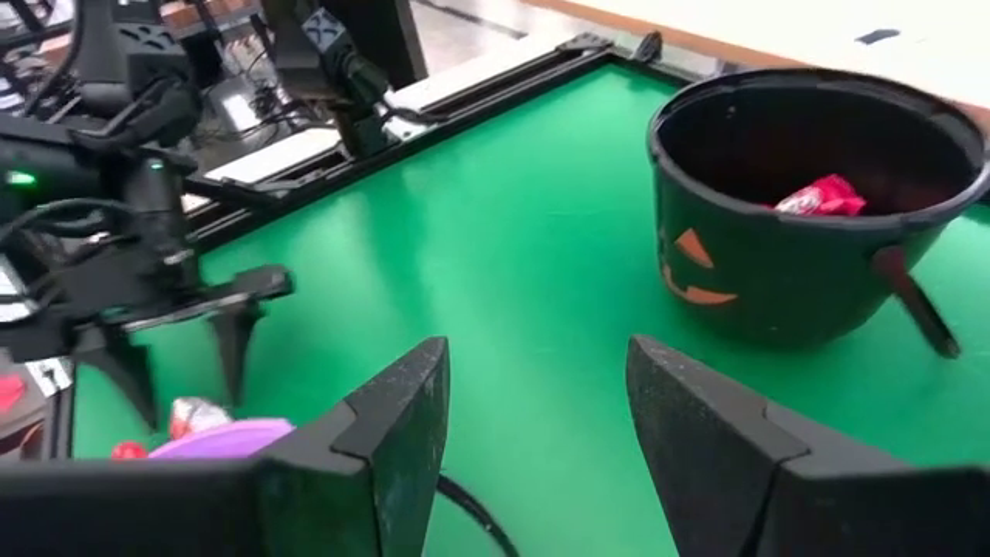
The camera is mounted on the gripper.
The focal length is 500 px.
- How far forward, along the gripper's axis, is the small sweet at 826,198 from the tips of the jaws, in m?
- Roughly 0.266 m.
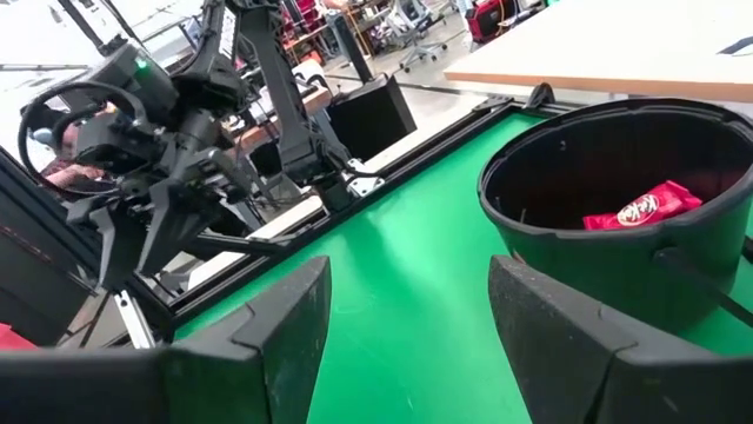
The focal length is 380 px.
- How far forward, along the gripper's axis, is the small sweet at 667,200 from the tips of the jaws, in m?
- Roughly 0.204 m.
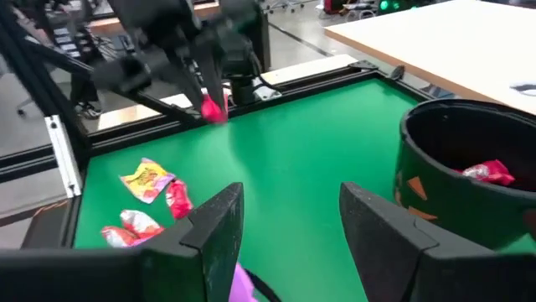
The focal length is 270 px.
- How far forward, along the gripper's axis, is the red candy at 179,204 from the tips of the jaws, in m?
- Roughly 0.268 m.
